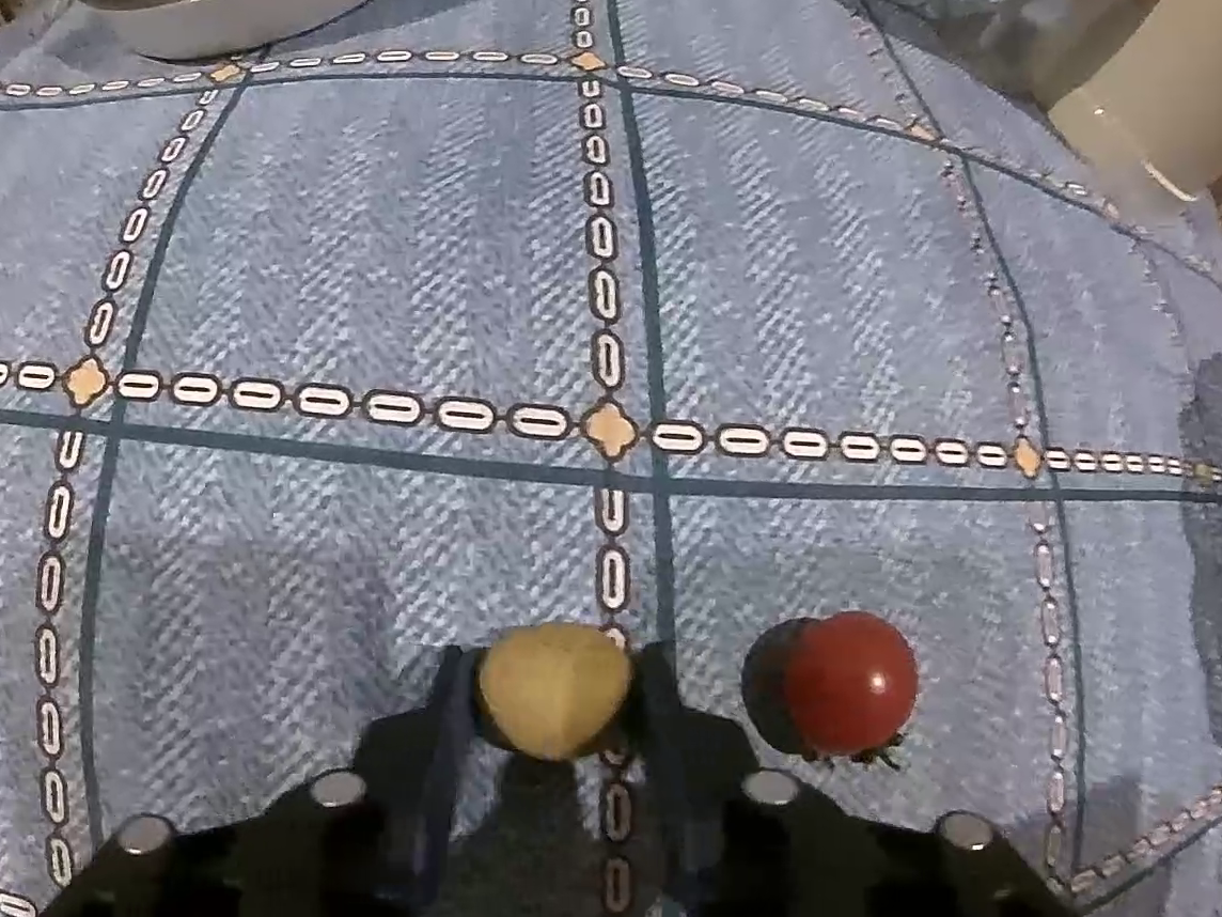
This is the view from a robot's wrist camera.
Query: If you stood behind the camera looking the way it points, which hand would be on the side of the red tomato at (848, 683): right or left?
Result: Right.
Query: If the photo were cut vertically halfway between the small yellow fruit at (548, 700) and the red tomato at (848, 683), would the small yellow fruit at (548, 700) be on the right or left piece?
Result: Left.
